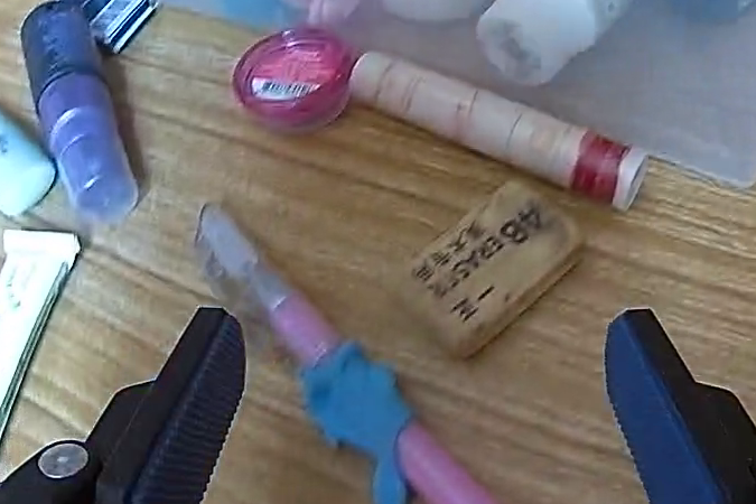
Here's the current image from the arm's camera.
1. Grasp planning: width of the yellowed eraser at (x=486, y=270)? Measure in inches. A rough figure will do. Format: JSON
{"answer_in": 1}
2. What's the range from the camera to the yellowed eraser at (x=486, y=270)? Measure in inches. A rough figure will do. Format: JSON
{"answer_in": 6}
